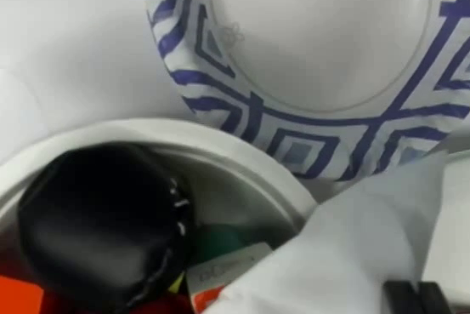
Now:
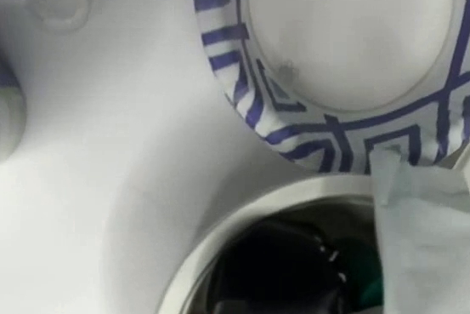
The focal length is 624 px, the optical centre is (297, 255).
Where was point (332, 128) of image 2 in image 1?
[252, 103]
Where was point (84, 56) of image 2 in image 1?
out of view
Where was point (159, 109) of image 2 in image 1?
[82, 8]
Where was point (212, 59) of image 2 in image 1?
out of view
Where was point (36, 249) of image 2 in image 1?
out of view
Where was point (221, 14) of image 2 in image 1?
out of view
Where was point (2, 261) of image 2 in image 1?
out of view
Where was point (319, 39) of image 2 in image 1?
[275, 16]
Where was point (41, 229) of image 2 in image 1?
out of view
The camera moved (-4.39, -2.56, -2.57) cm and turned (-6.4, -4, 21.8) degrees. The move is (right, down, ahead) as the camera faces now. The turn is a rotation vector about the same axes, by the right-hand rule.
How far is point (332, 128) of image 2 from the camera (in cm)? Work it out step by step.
Match in image 1: (252, 103)
Lens distortion: small
With the camera's turn undone = (252, 103) rotated by (6.4, 4, -21.8) degrees = (226, 50)
Disparity in x = 226 - 332 = -106 px
Pixels from centre = 226 - 297 = -71 px
Depth = (focal length * move right - pixels from centre * move ahead) / disparity = (624 * (-4.39) - (-71) * (-2.57)) / (-106) = (-2739.36 - 182.47) / (-106) = -2921.83 / (-106) = 27.6 cm
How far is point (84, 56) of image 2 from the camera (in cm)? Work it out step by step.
Match in image 1: out of view, so can't triangulate
Depth by eye ≈ 25.3 cm
